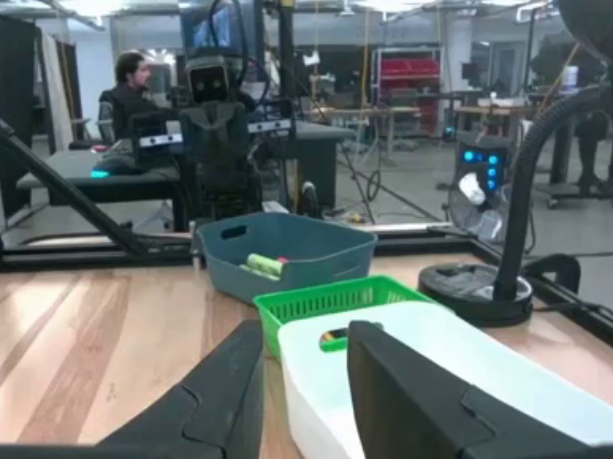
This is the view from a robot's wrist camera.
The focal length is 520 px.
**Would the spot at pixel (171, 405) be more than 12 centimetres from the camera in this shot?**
no

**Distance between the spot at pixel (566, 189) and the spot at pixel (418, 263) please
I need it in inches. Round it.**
164 inches

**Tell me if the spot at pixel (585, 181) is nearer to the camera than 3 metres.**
no

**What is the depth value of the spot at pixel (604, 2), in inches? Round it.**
18 inches

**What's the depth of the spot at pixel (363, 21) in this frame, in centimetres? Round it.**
448 centimetres

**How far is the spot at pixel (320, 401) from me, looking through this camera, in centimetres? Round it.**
40 centimetres

